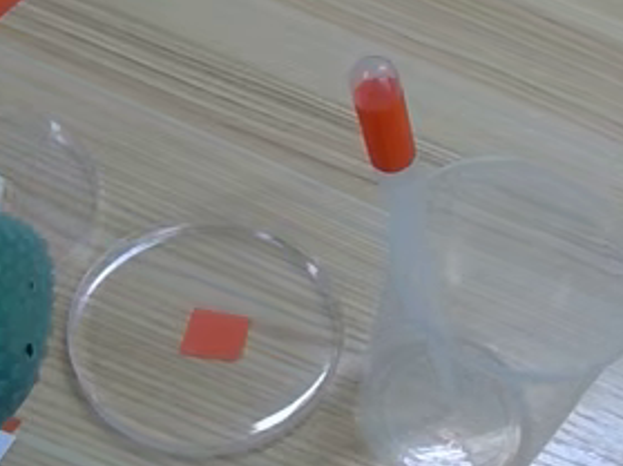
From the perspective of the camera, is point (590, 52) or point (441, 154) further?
point (590, 52)

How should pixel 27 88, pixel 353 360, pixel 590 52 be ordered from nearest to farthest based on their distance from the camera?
pixel 353 360 < pixel 27 88 < pixel 590 52

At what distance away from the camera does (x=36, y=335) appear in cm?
11.8

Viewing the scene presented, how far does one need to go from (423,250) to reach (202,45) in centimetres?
20.6

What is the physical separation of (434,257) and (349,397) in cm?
8.9

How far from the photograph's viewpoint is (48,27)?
40.2 centimetres

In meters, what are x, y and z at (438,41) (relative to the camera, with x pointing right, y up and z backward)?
(0.063, 0.096, -0.433)

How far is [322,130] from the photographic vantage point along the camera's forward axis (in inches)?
15.22

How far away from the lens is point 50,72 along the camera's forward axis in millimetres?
387

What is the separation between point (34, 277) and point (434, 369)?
5.73 inches

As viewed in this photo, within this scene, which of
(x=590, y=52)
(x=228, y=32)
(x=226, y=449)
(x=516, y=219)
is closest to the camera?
(x=516, y=219)

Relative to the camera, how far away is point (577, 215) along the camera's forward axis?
9.89 inches

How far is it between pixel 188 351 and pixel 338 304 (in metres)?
0.057

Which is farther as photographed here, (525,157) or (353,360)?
(525,157)

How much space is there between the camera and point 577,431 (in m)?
0.312

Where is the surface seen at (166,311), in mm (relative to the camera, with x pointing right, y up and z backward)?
(-50, -28, -324)

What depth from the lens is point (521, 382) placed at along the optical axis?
22.3 centimetres

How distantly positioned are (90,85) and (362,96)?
0.214 meters

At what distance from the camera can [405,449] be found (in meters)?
0.291

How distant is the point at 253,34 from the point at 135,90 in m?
0.064

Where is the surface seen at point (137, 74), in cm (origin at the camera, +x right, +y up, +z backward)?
(-7.2, 6.8, -39.3)

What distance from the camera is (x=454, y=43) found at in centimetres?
43.3
